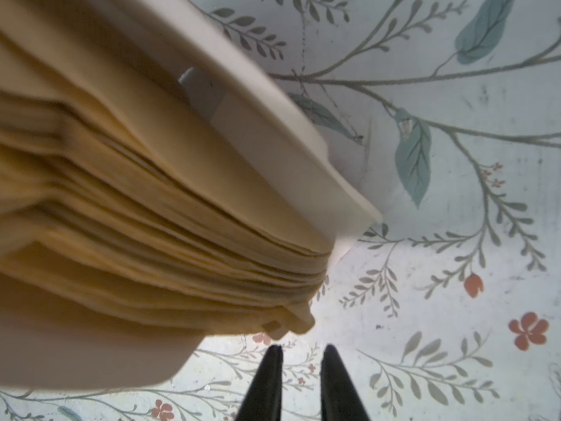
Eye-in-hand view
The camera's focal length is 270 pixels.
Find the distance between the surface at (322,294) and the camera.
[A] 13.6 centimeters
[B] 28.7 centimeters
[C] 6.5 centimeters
[A]
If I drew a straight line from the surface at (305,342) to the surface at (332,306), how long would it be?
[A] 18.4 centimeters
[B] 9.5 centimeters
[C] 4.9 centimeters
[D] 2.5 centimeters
[D]
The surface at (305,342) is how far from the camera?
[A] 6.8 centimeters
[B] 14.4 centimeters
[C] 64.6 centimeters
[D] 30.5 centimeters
[B]
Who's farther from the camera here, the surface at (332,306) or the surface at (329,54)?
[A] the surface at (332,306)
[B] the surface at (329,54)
[A]
